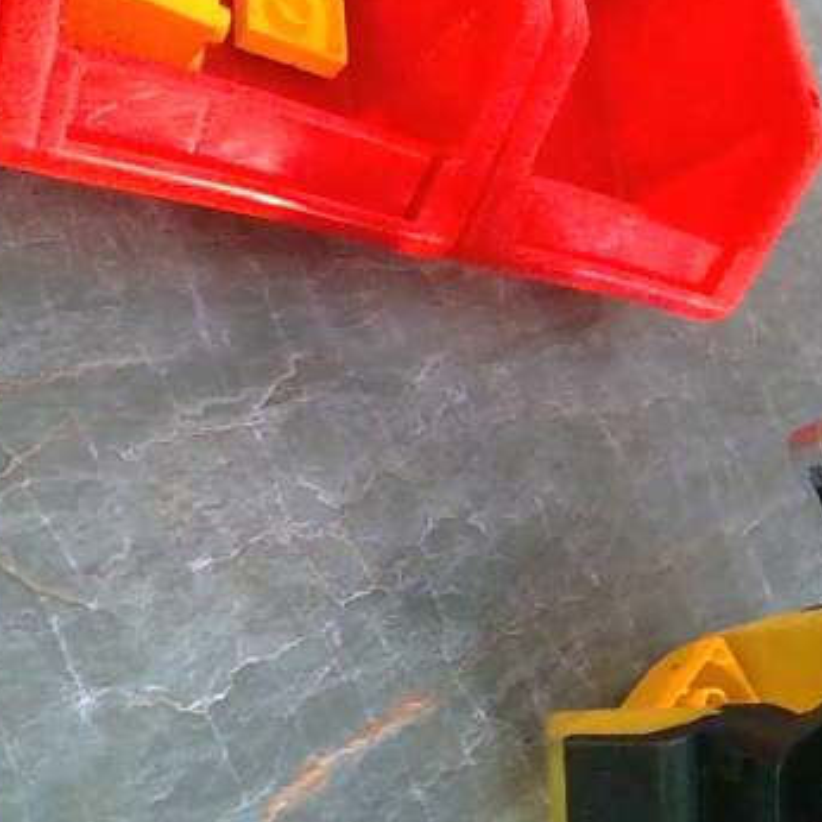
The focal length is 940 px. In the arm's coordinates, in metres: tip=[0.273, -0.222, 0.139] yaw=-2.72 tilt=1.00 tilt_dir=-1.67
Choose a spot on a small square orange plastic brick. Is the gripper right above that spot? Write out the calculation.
Small square orange plastic brick: at (291, 1)
Going straight down, the gripper lands at: (46, 759)
Offset right in the picture ≈ 0.036 m
Offset up in the picture ≈ 0.204 m
Picture right, in the arm's axes = (cos(yaw), sin(yaw)) = (cos(-2.72), sin(-2.72)) = (-0.912, -0.409)
Picture up, in the arm's axes = (-sin(yaw), cos(yaw)) = (0.409, -0.912)
Move = offset right · picture right + offset up · picture up = 0.036 · (-0.912, -0.409) + 0.204 · (0.409, -0.912) = (0.051, -0.201) m
New position = tip + move = (0.273, -0.222) + (0.051, -0.201) = (0.324, -0.423) m
Length of the move = √(0.051² + (-0.201)²) = 0.207 m
Lined up (within 0.02 m)? 0.207 ≥ 0.02, so no
